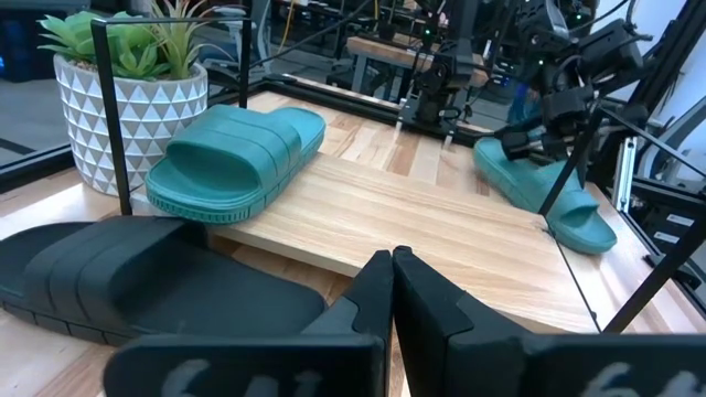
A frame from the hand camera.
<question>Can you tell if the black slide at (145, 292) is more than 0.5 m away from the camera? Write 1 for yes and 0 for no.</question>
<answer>0</answer>
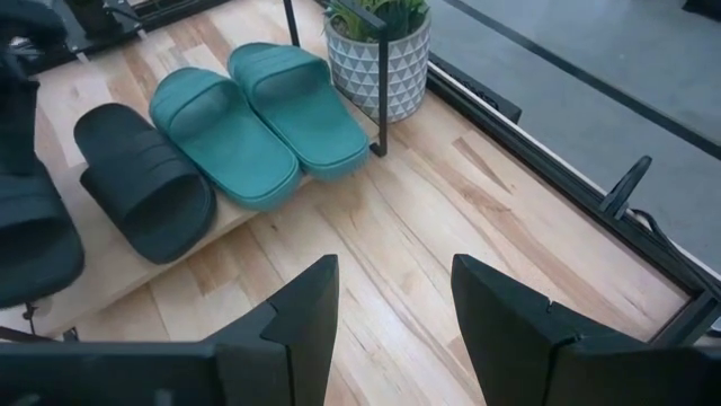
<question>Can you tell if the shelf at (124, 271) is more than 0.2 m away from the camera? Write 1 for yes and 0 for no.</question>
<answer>1</answer>
